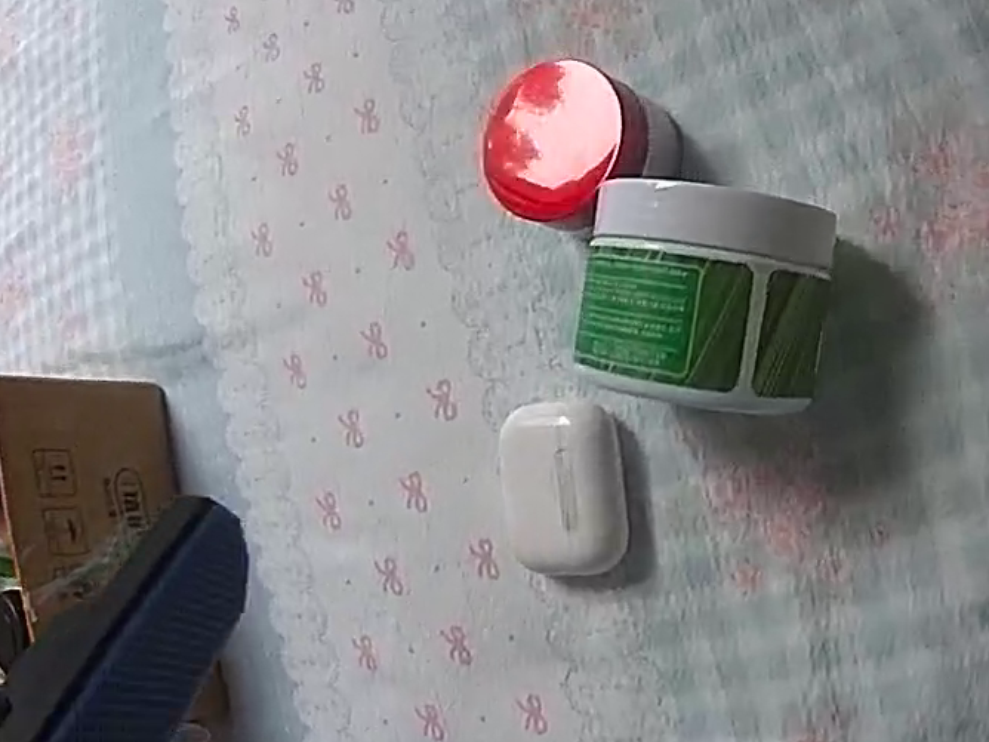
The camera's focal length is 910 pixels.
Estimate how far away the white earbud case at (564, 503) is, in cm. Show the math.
Physical size ≈ 5.9 cm
Edges: (555, 402), (571, 579)
Size in pixels = √((571 - 555)² + (579 - 402)²) = 178 px
Depth = focal length × physical size / size in pixels = 910 × 5.9 / 178 = 30.2 cm
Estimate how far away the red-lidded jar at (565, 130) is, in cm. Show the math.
Physical size ≈ 5.4 cm
Edges: (491, 194), (620, 85)
Size in pixels = √((620 - 491)² + (194 - 85)²) = 169 px
Depth = focal length × physical size / size in pixels = 910 × 5.4 / 169 = 29.1 cm
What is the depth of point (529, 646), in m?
0.305
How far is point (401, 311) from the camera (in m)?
0.347
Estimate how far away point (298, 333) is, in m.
0.370
